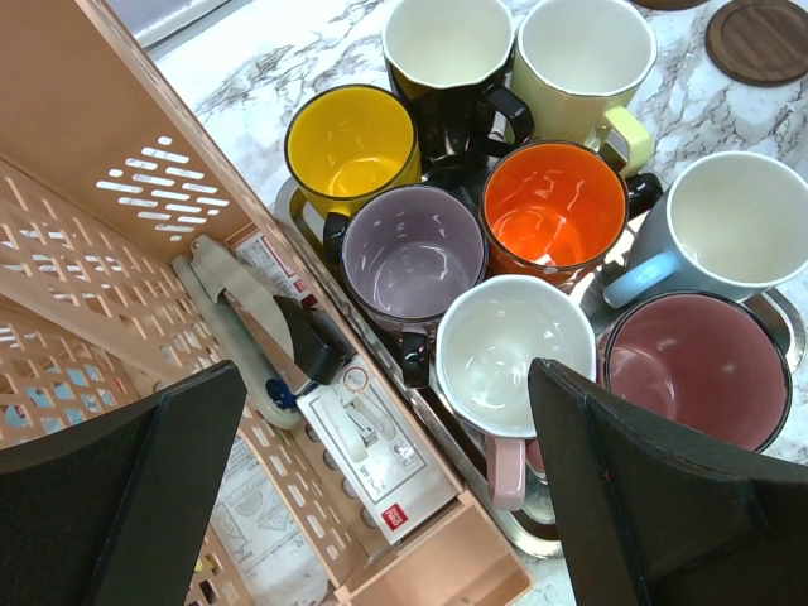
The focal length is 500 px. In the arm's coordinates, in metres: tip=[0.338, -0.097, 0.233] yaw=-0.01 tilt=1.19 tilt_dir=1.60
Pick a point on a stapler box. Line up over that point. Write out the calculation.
Stapler box: at (366, 442)
Spot straight below the gripper: (418, 421)
Offset right in the picture ≈ -0.035 m
Offset up in the picture ≈ -0.011 m
Picture right, in the arm's axes = (cos(yaw), sin(yaw)) = (cos(-0.01), sin(-0.01)) = (1.000, -0.010)
Picture up, in the arm's axes = (-sin(yaw), cos(yaw)) = (0.010, 1.000)
Move = offset right × picture right + offset up × picture up = -0.035 × (1.000, -0.010) + (-0.011) × (0.010, 1.000) = (-0.035, -0.011) m
Goal = tip + move = (0.338, -0.097) + (-0.035, -0.011) = (0.303, -0.108) m
Distance to move = √((-0.035)² + (-0.011)²) = 0.037 m
Lined up already (within 0.02 m)? 0.037 ≥ 0.02, so no
